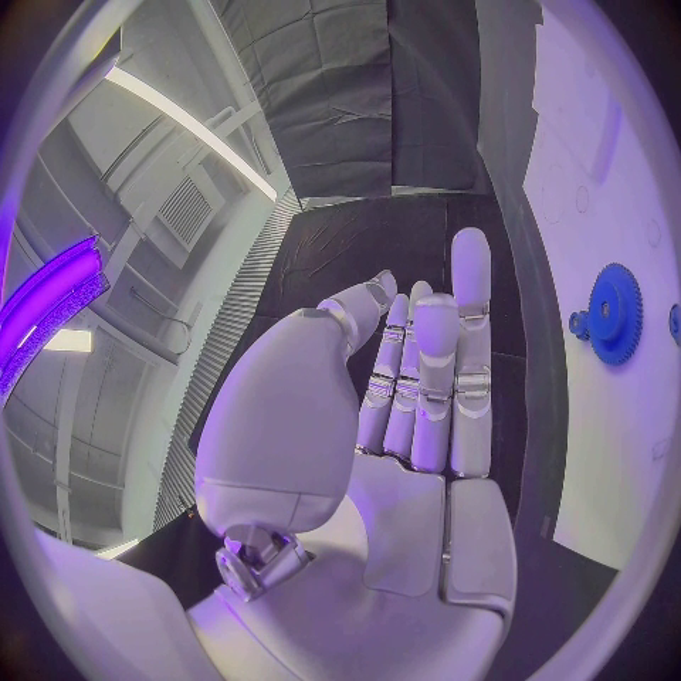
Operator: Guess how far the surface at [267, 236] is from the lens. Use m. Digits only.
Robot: 1.52
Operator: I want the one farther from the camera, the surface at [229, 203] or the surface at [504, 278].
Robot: surface at [229, 203]
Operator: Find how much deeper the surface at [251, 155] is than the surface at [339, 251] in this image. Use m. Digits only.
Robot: 0.73
